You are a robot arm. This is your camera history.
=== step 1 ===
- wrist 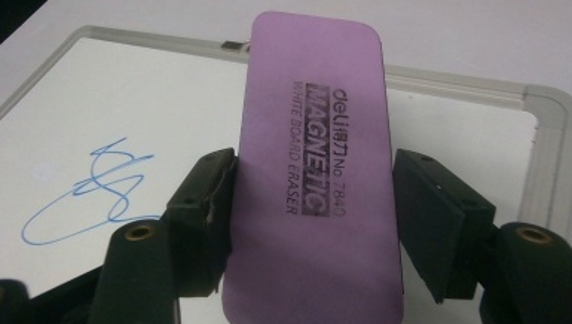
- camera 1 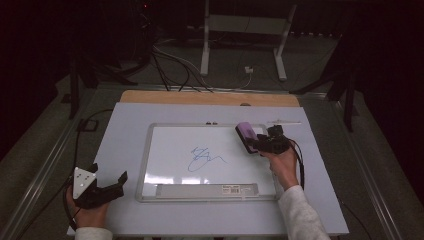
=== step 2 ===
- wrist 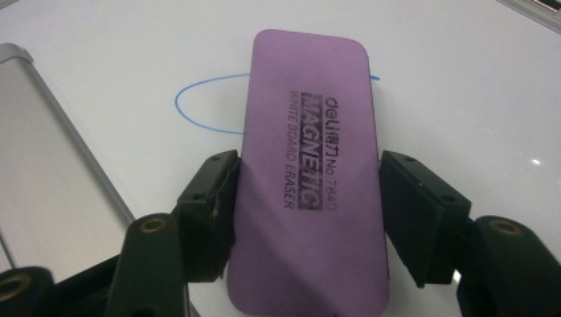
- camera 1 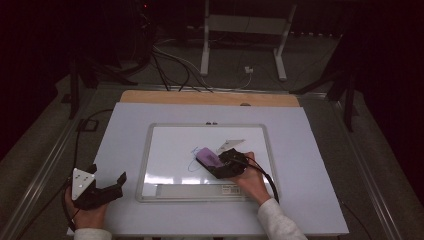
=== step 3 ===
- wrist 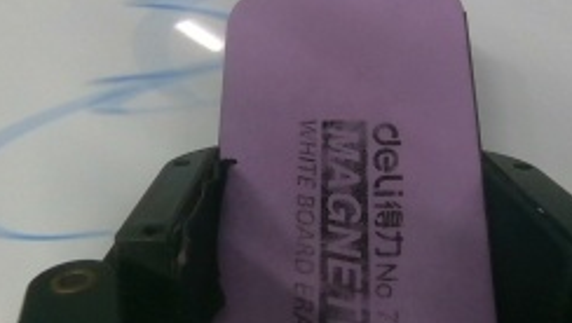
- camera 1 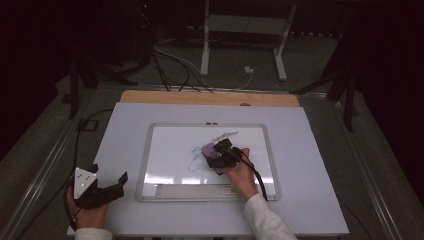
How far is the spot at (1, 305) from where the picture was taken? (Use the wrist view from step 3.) 12.2 cm
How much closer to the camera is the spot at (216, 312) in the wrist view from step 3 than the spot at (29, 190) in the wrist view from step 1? 16.7 cm
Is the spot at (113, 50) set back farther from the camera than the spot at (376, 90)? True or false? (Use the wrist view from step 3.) true
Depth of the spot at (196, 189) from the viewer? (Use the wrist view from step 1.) 7.5 cm
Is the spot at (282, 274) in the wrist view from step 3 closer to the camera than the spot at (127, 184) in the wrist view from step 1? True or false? true
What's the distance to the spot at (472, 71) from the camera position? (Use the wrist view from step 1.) 20.1 cm
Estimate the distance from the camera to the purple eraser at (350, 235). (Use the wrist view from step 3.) 8.2 cm
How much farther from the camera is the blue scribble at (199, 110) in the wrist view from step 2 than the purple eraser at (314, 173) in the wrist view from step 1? 6.0 cm
